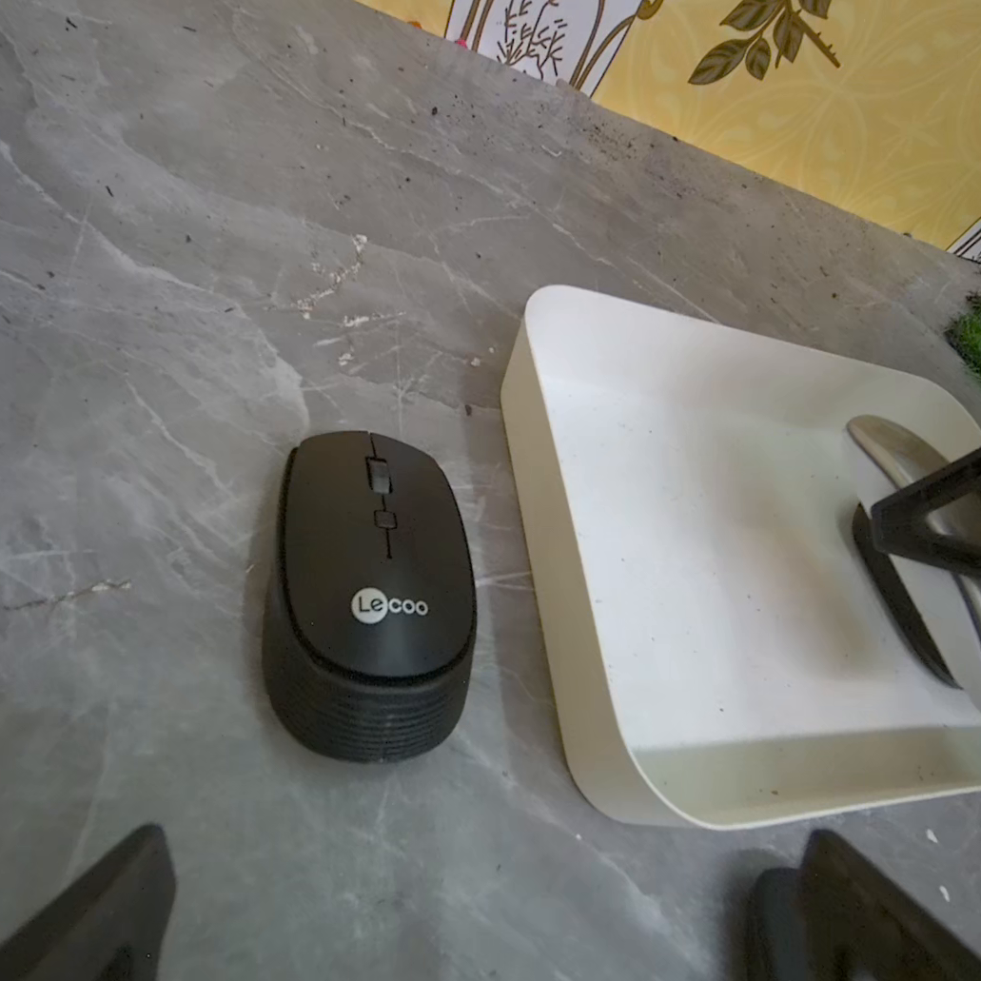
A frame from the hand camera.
<question>Is the gripper more to the left than the white storage box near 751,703 is? Return a boolean.</question>
<answer>True</answer>
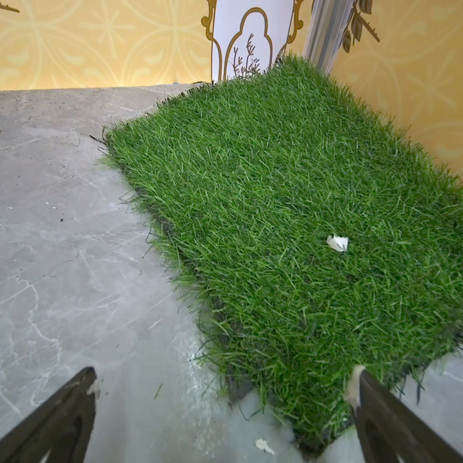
<question>Is the gripper more to the left than the small white scrap near 336,242 is? Return a boolean.</question>
<answer>True</answer>
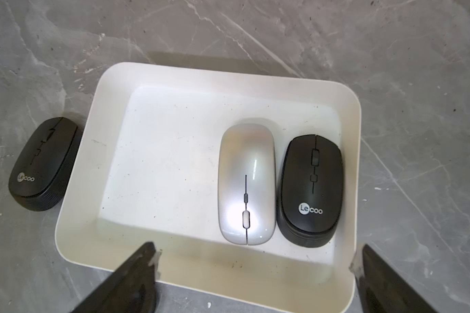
<question>Is the gripper more to the left than the white storage box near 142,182 is? Return a boolean.</question>
<answer>False</answer>
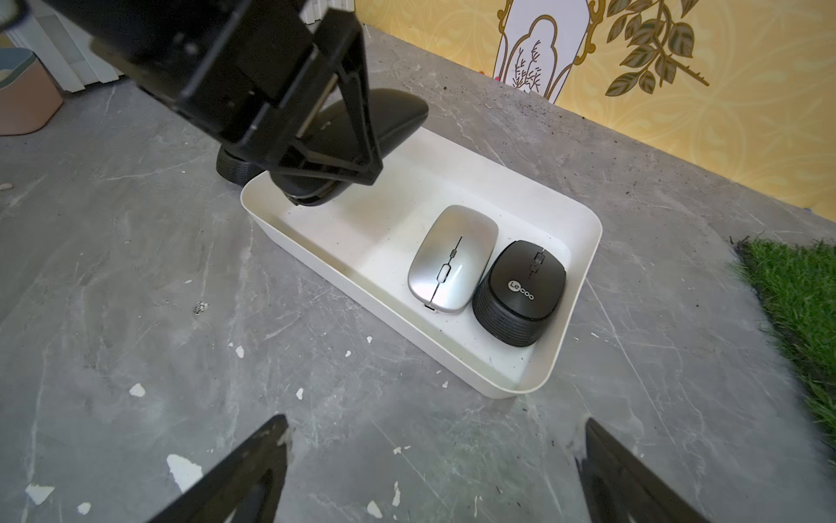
<question>Is the gripper more to the left than the silver mouse near 448,266 is? Return a boolean.</question>
<answer>True</answer>
